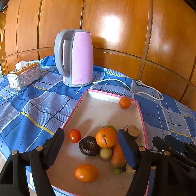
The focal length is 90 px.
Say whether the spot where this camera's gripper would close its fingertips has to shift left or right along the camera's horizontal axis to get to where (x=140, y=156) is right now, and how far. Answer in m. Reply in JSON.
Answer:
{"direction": "right", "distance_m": 0.048}

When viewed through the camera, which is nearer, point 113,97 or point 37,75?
point 113,97

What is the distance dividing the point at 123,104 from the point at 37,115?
0.870 ft

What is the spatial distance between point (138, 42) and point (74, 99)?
0.448 meters

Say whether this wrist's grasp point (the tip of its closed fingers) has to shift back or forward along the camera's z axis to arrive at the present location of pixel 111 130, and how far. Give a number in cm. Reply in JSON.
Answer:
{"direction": "forward", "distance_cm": 3.7}

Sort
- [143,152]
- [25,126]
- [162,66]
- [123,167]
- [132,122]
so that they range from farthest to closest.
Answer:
[162,66], [132,122], [25,126], [123,167], [143,152]

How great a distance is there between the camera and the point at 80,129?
21.0 centimetres

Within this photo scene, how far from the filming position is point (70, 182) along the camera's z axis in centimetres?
10.4

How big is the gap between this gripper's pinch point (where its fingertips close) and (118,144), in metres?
0.078

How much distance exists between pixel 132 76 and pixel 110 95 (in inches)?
11.30

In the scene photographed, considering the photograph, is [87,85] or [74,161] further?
[87,85]

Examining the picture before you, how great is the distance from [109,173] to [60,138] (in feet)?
0.407

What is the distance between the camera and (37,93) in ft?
1.061

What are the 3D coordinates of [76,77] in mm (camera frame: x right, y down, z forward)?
(-82, -81, 355)

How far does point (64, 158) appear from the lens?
14.1cm

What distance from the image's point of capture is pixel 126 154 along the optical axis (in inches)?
2.87

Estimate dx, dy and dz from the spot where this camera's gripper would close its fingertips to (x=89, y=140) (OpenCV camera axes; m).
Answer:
(-0.006, 0.037, 0.039)

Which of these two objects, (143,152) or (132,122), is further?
(132,122)

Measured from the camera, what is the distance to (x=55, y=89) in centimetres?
35.0

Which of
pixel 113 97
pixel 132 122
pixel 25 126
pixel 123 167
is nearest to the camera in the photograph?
pixel 123 167

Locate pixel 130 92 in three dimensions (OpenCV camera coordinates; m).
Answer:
(0.136, -0.024, 0.368)

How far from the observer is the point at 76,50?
11.69 inches

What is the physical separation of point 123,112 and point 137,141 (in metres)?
0.106

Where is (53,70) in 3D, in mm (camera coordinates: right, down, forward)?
(-273, -178, 512)

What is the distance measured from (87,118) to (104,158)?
12.0 centimetres

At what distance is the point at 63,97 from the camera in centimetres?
30.9

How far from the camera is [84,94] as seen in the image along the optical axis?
299mm
